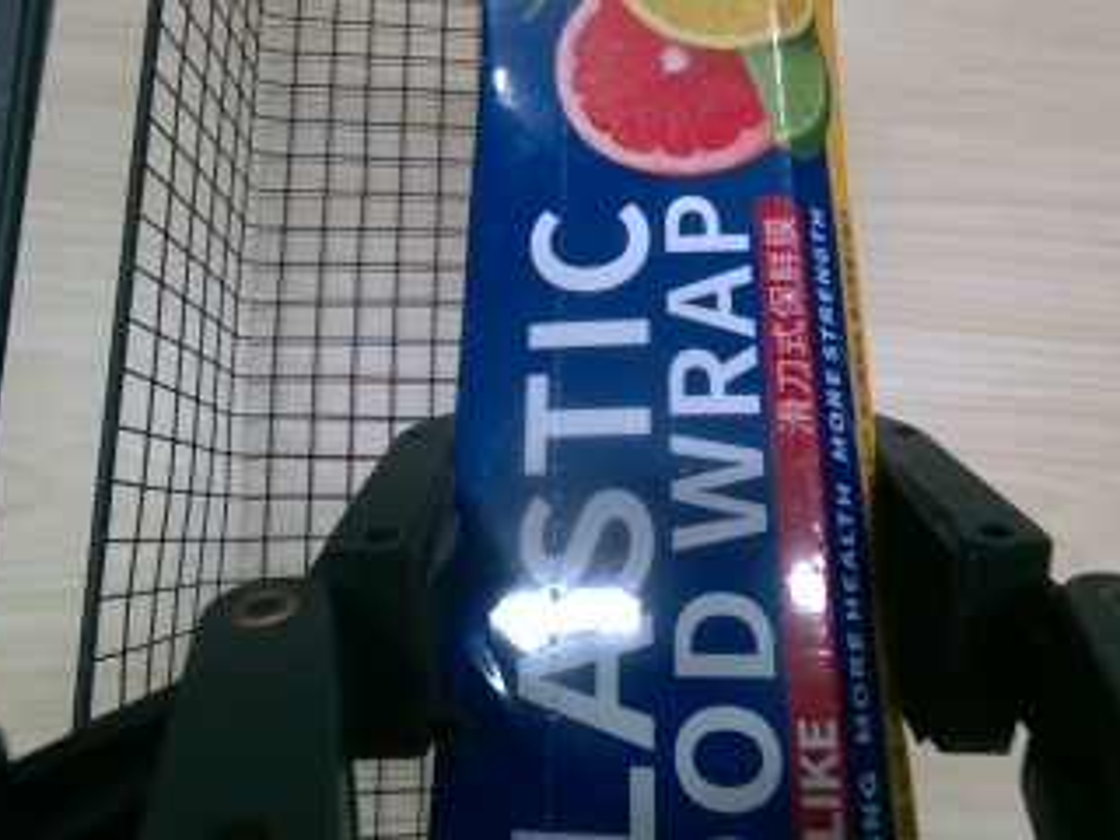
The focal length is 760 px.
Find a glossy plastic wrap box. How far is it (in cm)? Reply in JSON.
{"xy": [666, 677], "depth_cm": 7.9}
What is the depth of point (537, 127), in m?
0.097
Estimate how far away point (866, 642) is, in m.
0.079
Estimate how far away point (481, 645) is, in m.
0.081
